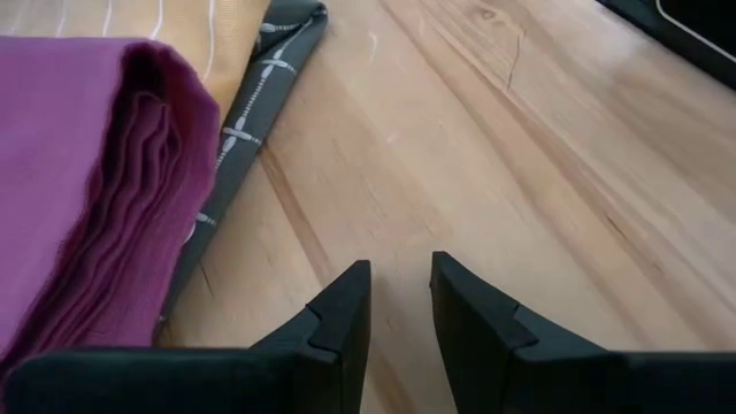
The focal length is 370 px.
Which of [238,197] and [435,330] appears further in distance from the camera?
[238,197]

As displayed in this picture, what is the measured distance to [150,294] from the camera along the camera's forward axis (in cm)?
10.6

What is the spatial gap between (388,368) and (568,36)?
0.13 meters

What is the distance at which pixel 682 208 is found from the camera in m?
0.10

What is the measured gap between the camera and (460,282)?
88 millimetres

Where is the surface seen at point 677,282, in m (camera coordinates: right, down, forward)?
(0.080, 0.019, 0.096)

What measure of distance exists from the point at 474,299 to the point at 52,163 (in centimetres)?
10.5

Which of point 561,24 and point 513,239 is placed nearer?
point 513,239

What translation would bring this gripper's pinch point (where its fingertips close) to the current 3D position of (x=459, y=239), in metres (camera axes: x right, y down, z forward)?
(0.017, -0.010, 0.004)

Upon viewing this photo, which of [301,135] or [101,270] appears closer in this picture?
[101,270]

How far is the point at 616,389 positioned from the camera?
0.126 ft

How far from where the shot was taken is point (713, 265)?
0.314 feet

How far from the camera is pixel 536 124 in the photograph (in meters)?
0.12

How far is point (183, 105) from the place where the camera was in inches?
4.24

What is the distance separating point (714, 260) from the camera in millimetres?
96

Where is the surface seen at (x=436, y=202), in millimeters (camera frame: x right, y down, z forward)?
(21, -3, 120)

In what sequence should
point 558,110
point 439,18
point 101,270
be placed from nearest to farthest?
point 101,270 → point 558,110 → point 439,18

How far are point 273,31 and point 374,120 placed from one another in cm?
5.6

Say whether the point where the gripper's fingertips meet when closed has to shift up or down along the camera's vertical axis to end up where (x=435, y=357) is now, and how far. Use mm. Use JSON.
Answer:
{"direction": "down", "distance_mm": 21}

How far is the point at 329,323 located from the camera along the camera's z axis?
0.07m

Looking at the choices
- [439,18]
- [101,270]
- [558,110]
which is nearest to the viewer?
[101,270]

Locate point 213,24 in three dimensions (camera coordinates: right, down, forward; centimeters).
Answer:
(-5.7, -6.7, 13.3)

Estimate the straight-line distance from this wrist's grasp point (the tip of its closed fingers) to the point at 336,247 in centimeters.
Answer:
2.5

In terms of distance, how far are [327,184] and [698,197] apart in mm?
111

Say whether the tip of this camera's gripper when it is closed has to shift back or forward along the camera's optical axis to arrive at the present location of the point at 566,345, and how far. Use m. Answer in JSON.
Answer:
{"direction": "back", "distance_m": 0.051}

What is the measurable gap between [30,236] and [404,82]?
0.12 metres

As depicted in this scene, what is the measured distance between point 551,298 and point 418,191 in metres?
0.05
